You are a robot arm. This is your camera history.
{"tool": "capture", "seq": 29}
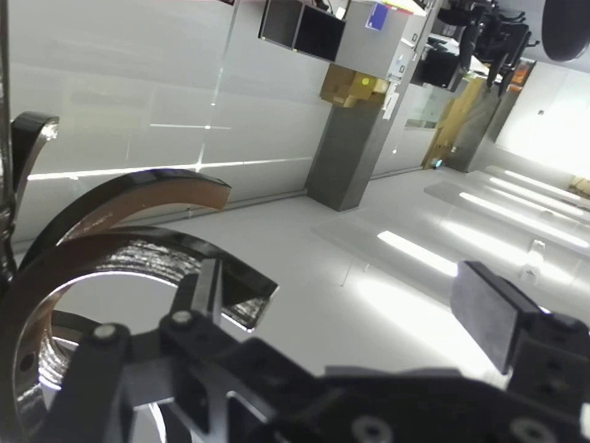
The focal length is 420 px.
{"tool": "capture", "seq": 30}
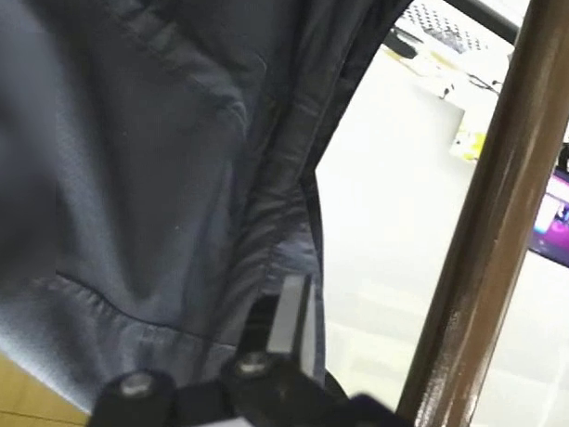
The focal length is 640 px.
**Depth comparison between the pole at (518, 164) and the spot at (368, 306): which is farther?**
The spot at (368, 306) is farther.

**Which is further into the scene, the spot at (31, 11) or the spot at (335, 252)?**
The spot at (335, 252) sits farther back.

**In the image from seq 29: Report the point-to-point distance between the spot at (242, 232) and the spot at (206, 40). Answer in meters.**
It's about 1.54 meters.

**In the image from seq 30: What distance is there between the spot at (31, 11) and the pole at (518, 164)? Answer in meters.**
Around 0.22 meters.

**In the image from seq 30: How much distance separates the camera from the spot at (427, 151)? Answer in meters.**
It's 2.61 meters away.

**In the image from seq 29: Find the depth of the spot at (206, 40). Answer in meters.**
The spot at (206, 40) sits about 2.81 meters away.

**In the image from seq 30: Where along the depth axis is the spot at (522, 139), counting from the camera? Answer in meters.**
It's about 0.31 meters away.

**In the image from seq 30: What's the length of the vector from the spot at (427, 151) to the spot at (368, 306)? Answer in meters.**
It's about 0.70 meters.

